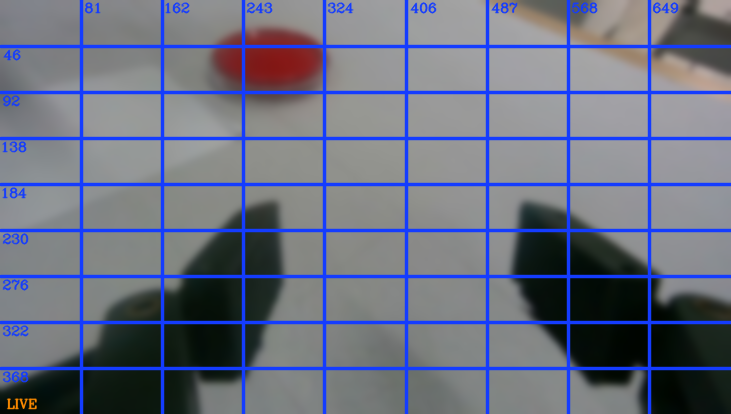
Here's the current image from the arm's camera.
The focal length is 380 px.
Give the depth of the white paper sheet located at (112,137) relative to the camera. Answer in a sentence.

Along the camera's viewing axis, the white paper sheet located at (112,137) is 20.6 centimeters out.

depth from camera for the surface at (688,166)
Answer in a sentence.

The surface at (688,166) lies at roughly 24.0 centimeters from the camera.

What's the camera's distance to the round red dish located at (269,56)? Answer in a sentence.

The z-distance from the camera to the round red dish located at (269,56) is 25.7 centimeters.

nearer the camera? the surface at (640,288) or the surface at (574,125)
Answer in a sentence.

Of the surface at (640,288) and the surface at (574,125), the camera is closer to the surface at (640,288).

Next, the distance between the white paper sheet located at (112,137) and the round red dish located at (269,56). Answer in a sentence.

The white paper sheet located at (112,137) and the round red dish located at (269,56) are 11.1 centimeters apart.

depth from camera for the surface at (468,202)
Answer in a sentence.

The distance from the camera to the surface at (468,202) is 19.9 centimeters.

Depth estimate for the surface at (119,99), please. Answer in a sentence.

The surface at (119,99) lies at roughly 22.9 centimeters from the camera.

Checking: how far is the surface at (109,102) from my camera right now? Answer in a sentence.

The photo places the surface at (109,102) at a depth of 22.5 centimeters.

